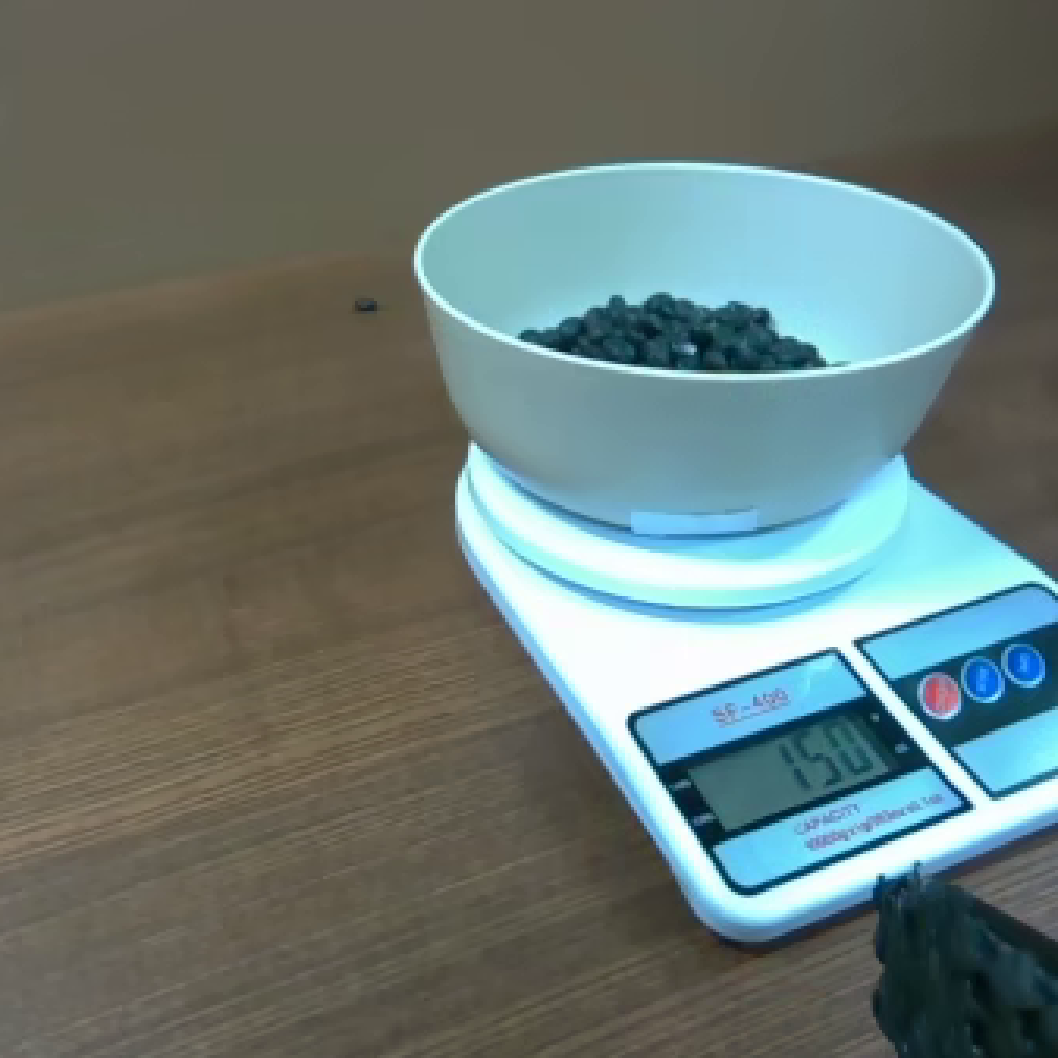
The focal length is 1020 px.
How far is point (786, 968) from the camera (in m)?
0.235
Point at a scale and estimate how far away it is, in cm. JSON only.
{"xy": [858, 704], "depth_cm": 27.0}
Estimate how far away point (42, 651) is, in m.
0.334
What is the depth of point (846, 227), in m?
0.346
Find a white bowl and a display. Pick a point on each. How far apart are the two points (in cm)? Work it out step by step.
White bowl: pixel (670, 453), depth ≈ 26.3 cm
Display: pixel (817, 758), depth ≈ 26.0 cm
Gap in the image plane ≈ 8.6 cm
Depth gap = 26.3 - 26.0 = 0.3 cm
Total distance = √(gap in the image plane² + depth gap²) = √(8.6² + 0.3²) = 8.6 cm
